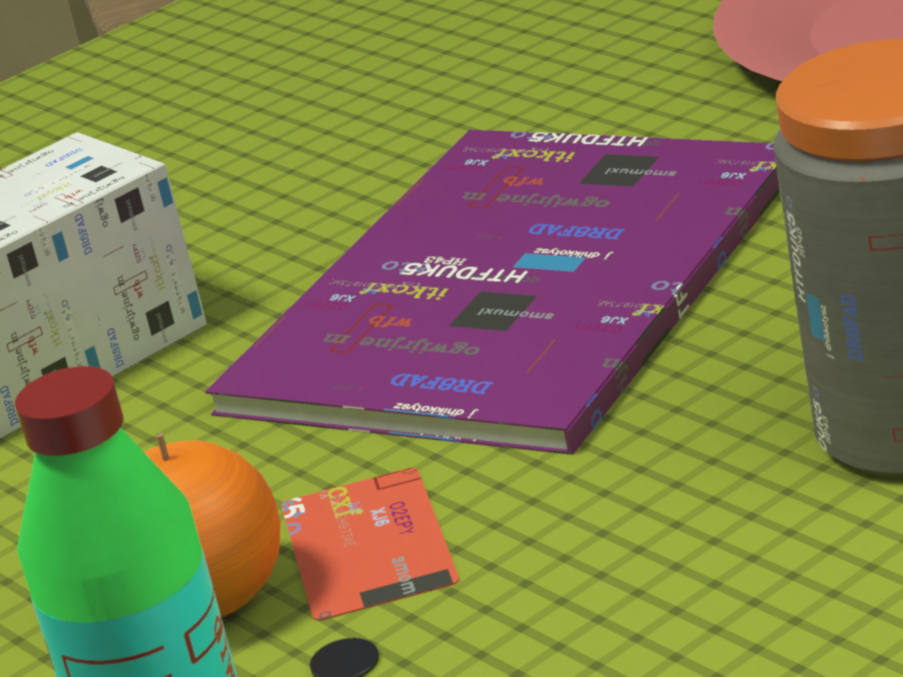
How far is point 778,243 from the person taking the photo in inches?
45.22

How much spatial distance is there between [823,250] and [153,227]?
1.092 feet

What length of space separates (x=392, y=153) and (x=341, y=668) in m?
0.423

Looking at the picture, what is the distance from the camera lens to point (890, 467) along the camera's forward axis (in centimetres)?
96.5

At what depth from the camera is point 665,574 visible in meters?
0.947

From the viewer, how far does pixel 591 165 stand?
122.3 cm

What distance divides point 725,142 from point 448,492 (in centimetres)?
27.4

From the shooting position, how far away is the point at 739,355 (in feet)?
3.515

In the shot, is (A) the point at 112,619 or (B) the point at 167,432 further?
(B) the point at 167,432

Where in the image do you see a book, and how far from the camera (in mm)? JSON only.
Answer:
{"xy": [507, 291], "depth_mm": 1131}

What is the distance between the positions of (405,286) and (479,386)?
101 mm

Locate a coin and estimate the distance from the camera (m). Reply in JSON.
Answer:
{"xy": [344, 658], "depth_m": 0.935}

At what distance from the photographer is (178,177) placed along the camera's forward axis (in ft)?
4.348

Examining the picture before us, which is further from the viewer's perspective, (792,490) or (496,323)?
(496,323)

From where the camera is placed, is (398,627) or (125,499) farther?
(398,627)

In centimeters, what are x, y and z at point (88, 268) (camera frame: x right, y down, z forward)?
(-15.1, -2.9, 113.1)

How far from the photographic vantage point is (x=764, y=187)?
1174 millimetres

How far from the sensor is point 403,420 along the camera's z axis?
1.063 metres

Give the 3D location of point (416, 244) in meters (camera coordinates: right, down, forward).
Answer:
(-0.015, -0.041, 1.185)
